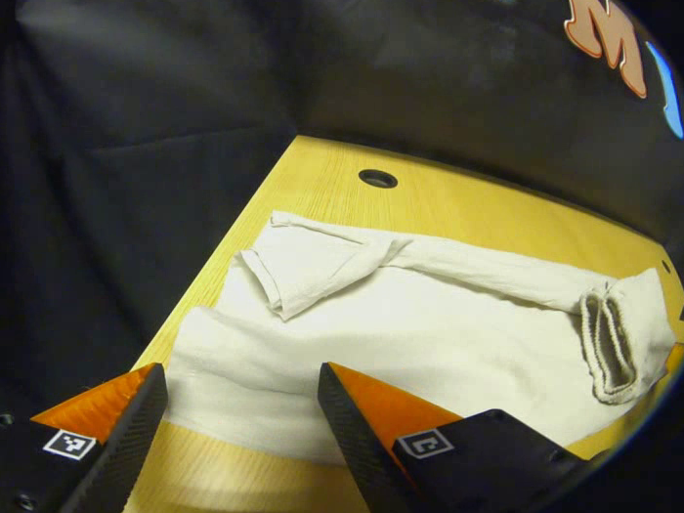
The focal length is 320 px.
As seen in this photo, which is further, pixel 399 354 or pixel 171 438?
pixel 399 354

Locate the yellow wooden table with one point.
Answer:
(260, 511)

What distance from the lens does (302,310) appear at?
20.3 centimetres

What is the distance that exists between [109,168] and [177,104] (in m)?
0.155

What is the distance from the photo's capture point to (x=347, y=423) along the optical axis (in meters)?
0.112

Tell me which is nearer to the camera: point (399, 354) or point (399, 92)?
point (399, 354)

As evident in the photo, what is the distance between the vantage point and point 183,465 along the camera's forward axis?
110 millimetres

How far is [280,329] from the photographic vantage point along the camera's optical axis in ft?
0.622

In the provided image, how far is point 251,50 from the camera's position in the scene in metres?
0.315

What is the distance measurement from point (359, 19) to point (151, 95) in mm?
312

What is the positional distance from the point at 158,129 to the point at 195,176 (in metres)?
0.109

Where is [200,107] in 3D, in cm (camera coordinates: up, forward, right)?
(24.7, 37.1, -19.2)

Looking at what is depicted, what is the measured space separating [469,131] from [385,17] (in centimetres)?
22.5

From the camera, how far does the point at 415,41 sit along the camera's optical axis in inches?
12.16

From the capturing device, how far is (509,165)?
464 mm

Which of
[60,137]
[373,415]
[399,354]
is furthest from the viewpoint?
[60,137]

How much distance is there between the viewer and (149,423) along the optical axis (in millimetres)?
93

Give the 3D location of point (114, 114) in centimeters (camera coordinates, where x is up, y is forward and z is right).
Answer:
(23.4, 31.5, -31.1)
